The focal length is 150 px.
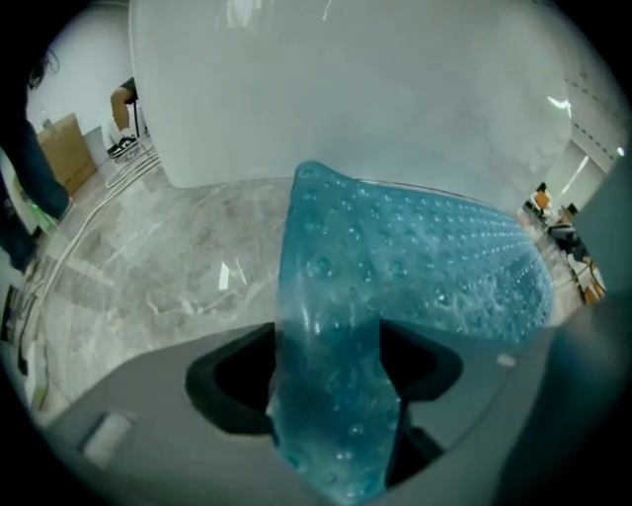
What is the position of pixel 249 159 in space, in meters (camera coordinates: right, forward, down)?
(-0.104, 0.182, -0.133)

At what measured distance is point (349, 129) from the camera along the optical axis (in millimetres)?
172

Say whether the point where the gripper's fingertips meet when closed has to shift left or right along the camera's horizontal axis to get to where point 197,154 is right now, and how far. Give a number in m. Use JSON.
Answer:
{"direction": "left", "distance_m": 0.185}

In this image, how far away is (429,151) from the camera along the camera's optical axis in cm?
20.7

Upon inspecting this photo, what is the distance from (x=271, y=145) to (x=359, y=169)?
5.71 inches

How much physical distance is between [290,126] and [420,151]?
222 mm

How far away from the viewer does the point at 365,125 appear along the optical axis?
168 mm

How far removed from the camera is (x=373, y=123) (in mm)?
166

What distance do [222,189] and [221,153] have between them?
0.169ft

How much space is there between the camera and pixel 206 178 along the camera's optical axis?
18.6 cm

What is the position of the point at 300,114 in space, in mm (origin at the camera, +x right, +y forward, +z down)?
(-26, 148, -174)

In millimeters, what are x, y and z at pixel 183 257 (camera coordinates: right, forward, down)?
(-142, 120, 6)

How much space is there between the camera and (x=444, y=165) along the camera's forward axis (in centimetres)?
23.3

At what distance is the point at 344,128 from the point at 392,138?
0.08 m

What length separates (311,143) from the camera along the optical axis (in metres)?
0.18

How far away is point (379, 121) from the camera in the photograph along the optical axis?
0.538 ft

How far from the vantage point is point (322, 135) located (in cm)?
17.6

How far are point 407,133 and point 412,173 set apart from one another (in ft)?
0.28

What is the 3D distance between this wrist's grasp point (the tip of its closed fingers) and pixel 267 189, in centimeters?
18.5

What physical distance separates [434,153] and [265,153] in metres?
0.30

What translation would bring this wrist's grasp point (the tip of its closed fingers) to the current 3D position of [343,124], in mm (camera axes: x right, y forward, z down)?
(21, 55, -228)
